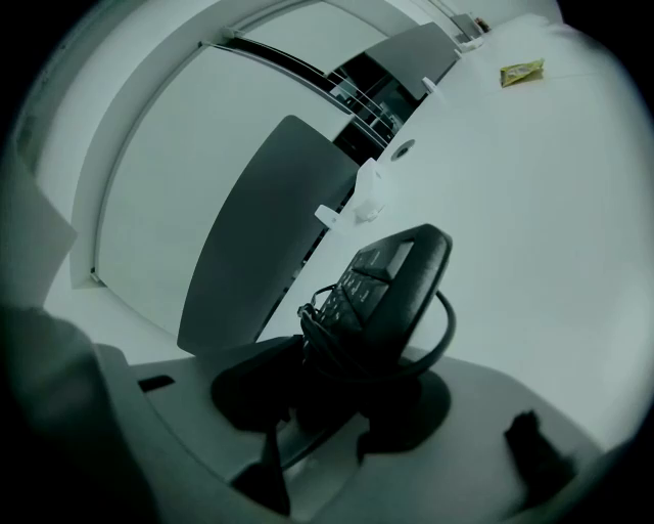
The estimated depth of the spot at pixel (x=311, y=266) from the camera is 15 inches.
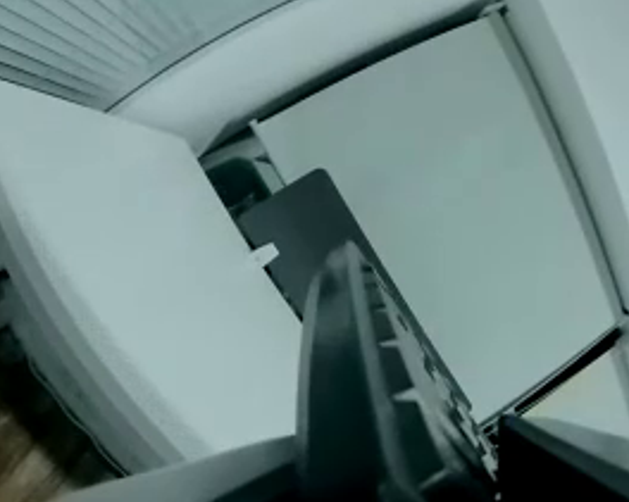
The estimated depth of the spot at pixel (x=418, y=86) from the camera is 37 inches.
